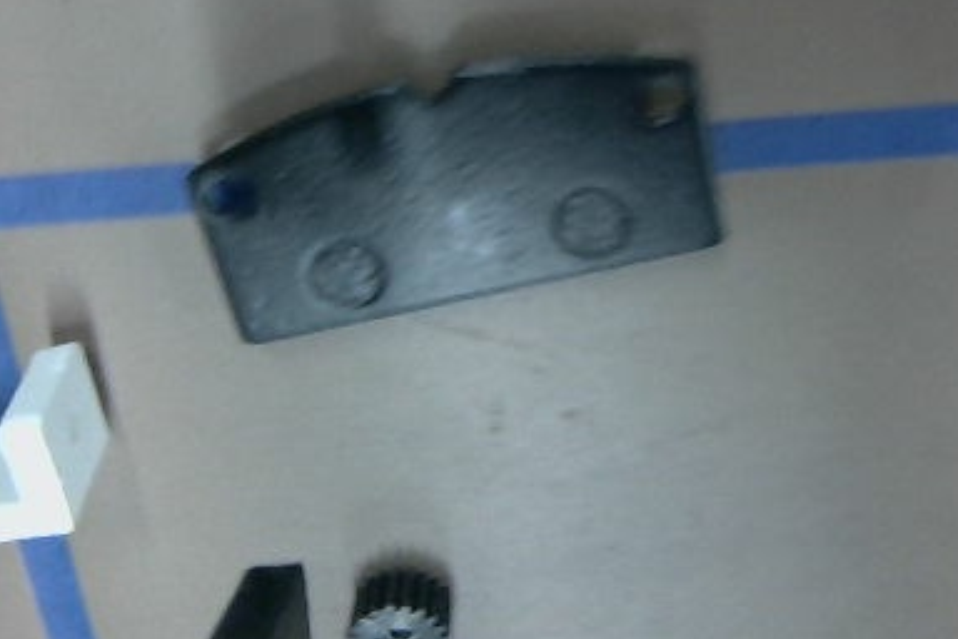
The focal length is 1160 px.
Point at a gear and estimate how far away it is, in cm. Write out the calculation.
Pixel: (400, 605)
Opposite edges: (350, 626), (447, 626)
Apparent span = 447 - 350 = 97 px
Real span ≈ 2.0 cm
Distance from the camera = focal length · real span / apparent span = 1160 · 2.0 / 97 = 23.9 cm
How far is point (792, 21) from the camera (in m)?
0.201
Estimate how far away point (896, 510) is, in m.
0.241
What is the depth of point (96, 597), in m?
0.243
